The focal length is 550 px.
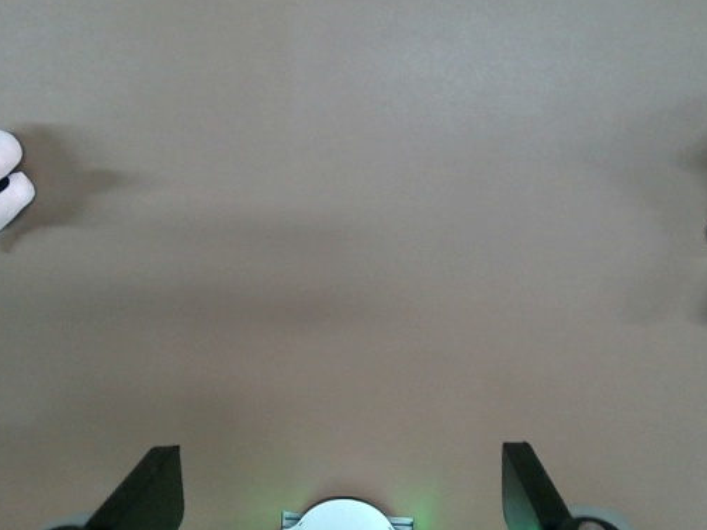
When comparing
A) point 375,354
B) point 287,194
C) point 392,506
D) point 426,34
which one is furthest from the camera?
point 392,506

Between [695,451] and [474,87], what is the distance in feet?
1.878

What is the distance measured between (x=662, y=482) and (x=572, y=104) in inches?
20.89

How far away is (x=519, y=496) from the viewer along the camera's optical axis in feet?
0.425

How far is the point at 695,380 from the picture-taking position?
0.694 m

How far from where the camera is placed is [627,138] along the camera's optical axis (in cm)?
62.5

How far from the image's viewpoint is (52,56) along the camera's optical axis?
0.638 m

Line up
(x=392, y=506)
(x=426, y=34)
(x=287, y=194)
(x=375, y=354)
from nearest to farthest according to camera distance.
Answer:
(x=426, y=34) < (x=287, y=194) < (x=375, y=354) < (x=392, y=506)

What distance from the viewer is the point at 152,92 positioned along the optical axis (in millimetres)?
642

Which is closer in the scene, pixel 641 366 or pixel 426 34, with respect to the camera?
pixel 426 34

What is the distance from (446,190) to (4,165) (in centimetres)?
50.5

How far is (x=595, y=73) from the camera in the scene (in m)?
0.610

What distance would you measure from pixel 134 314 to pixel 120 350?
0.182 ft

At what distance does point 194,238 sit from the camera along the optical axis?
0.683m

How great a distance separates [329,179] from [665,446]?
57.5 cm

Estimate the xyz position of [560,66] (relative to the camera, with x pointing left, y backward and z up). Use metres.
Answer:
(-0.238, -0.610, 0.229)

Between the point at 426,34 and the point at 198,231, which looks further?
the point at 198,231

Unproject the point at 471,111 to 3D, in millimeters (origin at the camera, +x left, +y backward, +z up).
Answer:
(-139, -628, 180)

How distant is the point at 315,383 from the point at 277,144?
31.1 cm

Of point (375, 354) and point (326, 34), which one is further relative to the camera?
point (375, 354)

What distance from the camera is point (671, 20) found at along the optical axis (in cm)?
59.1

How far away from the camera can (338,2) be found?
607 millimetres

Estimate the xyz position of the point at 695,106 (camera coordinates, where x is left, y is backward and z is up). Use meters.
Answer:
(-0.401, -0.612, 0.187)
